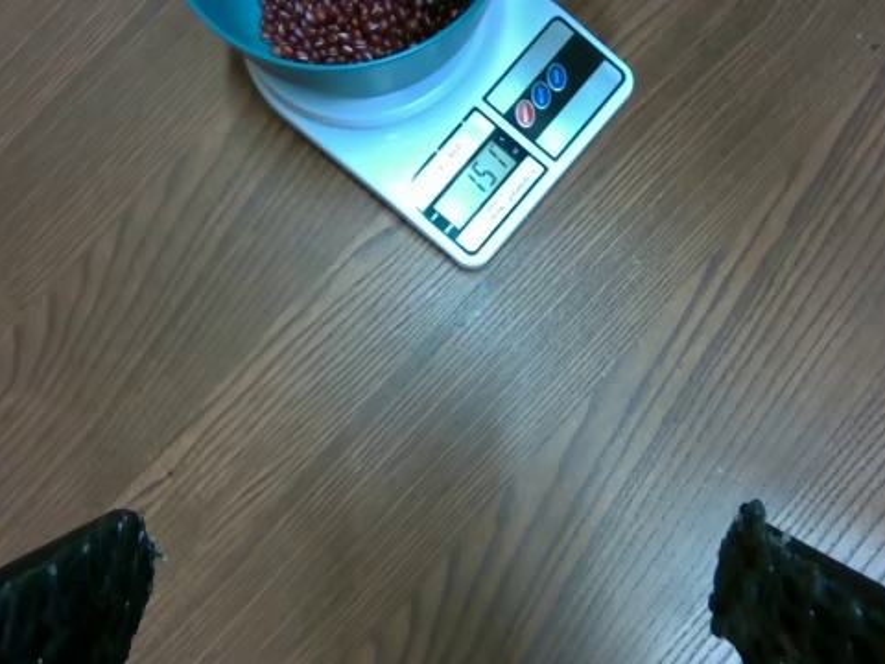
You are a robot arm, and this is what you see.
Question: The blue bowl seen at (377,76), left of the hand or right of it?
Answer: left

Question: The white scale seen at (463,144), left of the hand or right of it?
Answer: right

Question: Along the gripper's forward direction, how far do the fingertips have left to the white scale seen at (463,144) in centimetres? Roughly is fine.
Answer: 28

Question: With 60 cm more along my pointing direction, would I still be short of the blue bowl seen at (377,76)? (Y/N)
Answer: N

